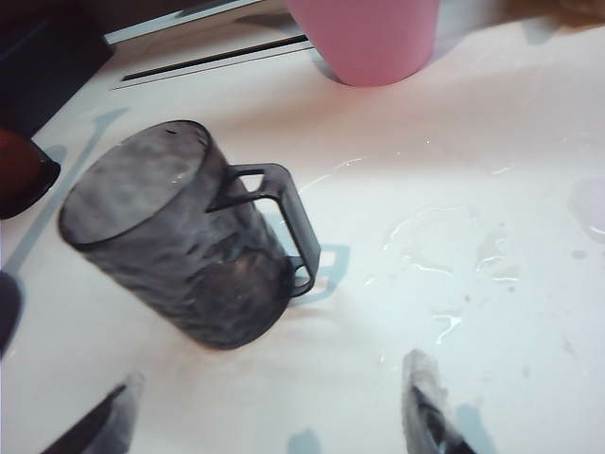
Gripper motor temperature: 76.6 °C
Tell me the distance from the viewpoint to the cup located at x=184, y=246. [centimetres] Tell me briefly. 17 centimetres, roughly.
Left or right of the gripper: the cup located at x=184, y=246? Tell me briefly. Easy: left.
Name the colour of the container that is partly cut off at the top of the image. The container at the top is pink.
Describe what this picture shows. A translucent dark grey mug with a handle stands on a wet white surface, with a pink container behind it and the gripper's fingertips at the bottom edge.
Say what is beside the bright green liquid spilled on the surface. The spilled liquid is clear, not green.
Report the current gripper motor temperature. 76.6 °C
